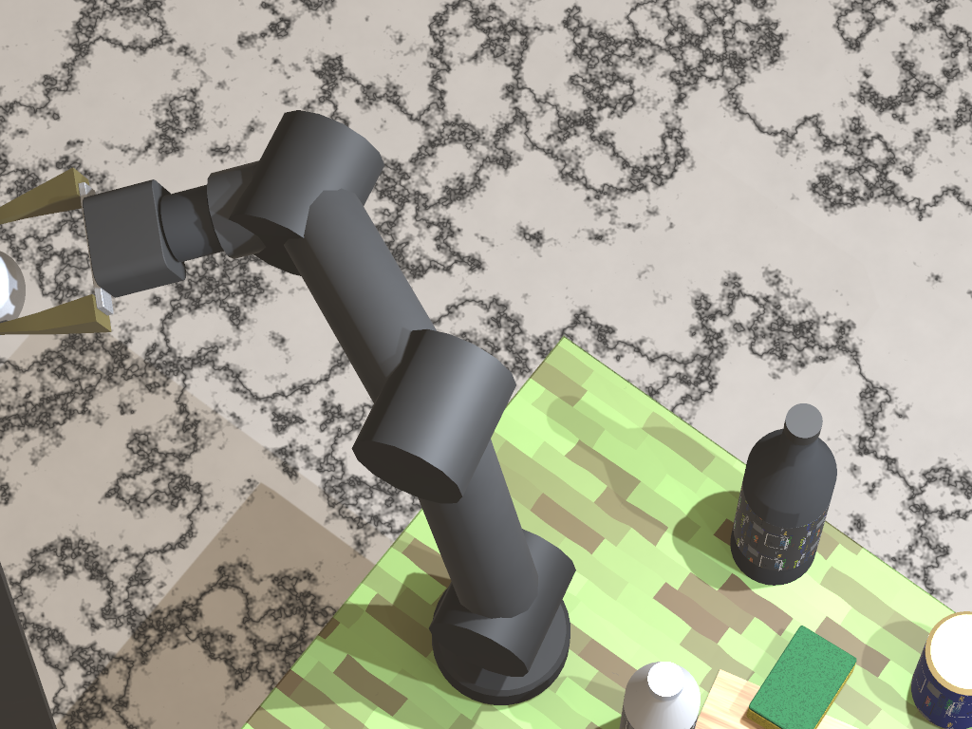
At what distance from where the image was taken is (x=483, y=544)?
9.632 feet

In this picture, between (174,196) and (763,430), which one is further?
(763,430)

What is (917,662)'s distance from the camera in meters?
3.225

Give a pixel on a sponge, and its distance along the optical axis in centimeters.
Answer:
(801, 683), 318.1 centimeters

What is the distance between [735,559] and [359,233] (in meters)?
0.570

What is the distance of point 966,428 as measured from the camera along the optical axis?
4.315 meters

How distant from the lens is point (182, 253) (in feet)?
9.624

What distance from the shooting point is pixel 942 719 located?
10.431 ft

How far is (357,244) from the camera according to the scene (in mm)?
2855

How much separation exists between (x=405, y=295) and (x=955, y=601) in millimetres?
1558

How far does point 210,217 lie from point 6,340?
1.472m

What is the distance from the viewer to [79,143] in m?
4.441

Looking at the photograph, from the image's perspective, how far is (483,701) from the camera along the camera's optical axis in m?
3.198

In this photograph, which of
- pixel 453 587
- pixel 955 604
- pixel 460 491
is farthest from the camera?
pixel 955 604

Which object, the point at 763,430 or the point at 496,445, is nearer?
the point at 496,445

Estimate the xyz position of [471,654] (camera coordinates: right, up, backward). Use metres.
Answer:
(-0.012, -0.244, -3.125)

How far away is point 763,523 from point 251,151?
1470mm

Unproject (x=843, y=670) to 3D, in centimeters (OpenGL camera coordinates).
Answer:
(30.7, -26.3, -318.6)
